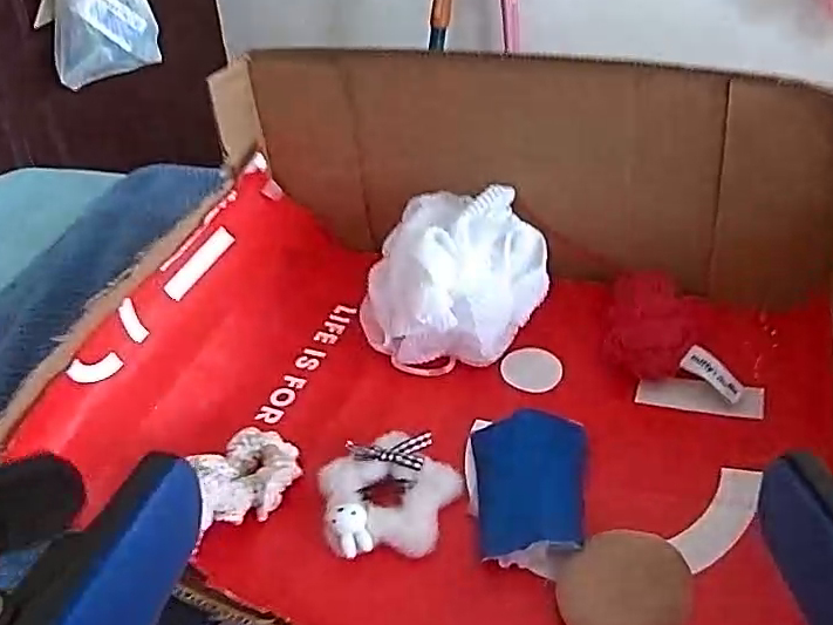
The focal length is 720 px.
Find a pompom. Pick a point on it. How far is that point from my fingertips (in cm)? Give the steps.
Where the fingertips would meet: at (483, 455), depth ~ 12.9 cm
Pompom: at (648, 319), depth ~ 35.7 cm
Ahead = object depth - fingertip depth = 35.7 - 12.9 = 22.8 cm
Right of the fingertips ~ 8.6 cm
Down from the fingertips ~ -0.5 cm
Total distance = sqrt(ahead**2 + right**2 + down**2) = sqrt(22.8**2 + 8.6**2 + (-0.5)**2) = 24.4 cm
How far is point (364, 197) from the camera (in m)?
0.444
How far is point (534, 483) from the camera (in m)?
0.291
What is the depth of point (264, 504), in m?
0.289
